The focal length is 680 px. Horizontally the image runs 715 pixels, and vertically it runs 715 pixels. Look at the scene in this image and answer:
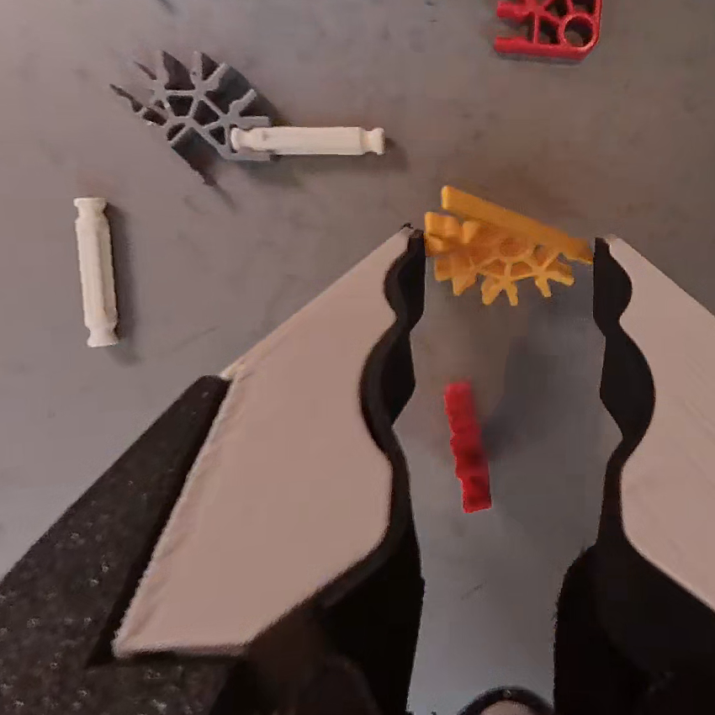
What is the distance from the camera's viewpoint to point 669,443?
0.257ft

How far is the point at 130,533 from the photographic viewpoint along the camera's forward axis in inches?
3.22

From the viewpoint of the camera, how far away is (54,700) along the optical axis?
68 millimetres

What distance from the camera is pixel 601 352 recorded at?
0.520 ft

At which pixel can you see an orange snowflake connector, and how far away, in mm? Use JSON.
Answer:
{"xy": [498, 268], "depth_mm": 146}

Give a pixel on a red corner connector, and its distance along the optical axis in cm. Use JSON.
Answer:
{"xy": [554, 13], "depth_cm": 14.8}

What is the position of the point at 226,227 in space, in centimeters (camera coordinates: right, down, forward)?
(-2.7, -3.1, 16.8)

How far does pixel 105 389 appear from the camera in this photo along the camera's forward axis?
0.586 ft

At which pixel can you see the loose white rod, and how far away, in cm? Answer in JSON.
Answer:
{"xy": [96, 271], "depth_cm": 16.8}

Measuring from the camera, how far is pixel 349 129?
15.6cm

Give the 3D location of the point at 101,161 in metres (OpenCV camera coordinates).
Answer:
(-0.054, -0.045, 0.170)

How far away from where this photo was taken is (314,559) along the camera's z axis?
7.5cm

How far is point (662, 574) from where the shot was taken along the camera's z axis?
0.065 meters
